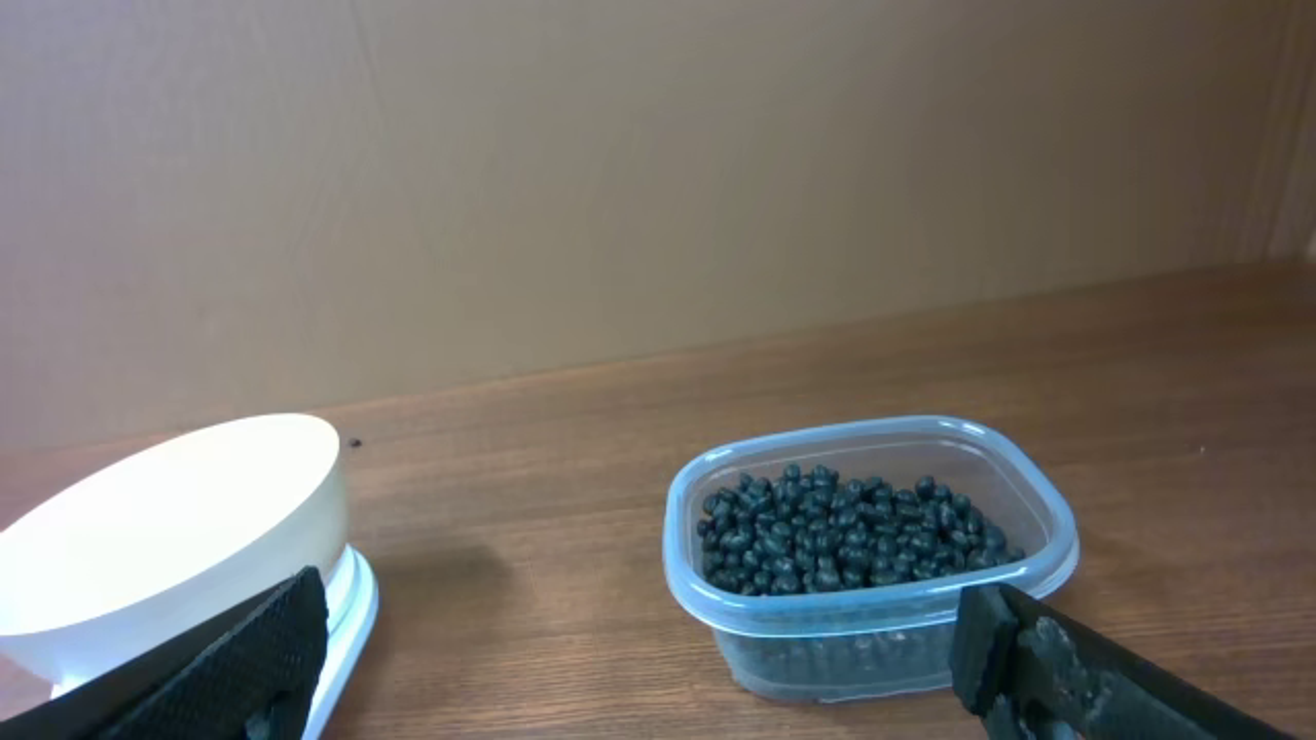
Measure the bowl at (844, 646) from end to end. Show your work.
Actual size ~ 15.5 cm
Edge pixels: (669, 585), (1076, 531)
Size in pixels = sqrt((1076 - 669)**2 + (585 - 531)**2) = 411 px
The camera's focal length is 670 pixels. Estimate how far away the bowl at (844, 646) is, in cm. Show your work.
Distance = focal length * actual size / size in pixels = 670 * 15.5 / 411 = 25.3 cm
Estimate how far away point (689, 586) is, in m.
0.258
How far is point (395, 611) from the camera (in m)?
0.382
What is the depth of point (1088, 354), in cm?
50.0
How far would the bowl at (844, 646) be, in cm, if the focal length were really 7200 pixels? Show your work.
Distance = focal length * actual size / size in pixels = 7200 * 15.5 / 411 = 271.5 cm
